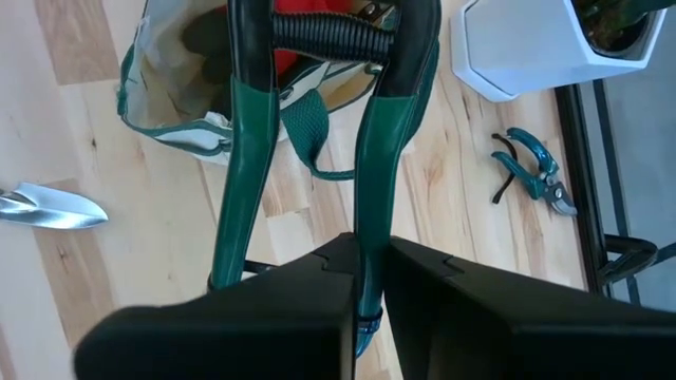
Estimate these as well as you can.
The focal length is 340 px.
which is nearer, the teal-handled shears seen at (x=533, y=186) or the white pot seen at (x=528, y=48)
the white pot
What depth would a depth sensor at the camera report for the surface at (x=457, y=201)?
402 millimetres
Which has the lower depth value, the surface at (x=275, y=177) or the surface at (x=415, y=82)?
the surface at (x=415, y=82)
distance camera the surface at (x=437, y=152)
392 millimetres
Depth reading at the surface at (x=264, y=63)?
78 millimetres
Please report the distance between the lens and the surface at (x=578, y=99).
442 millimetres
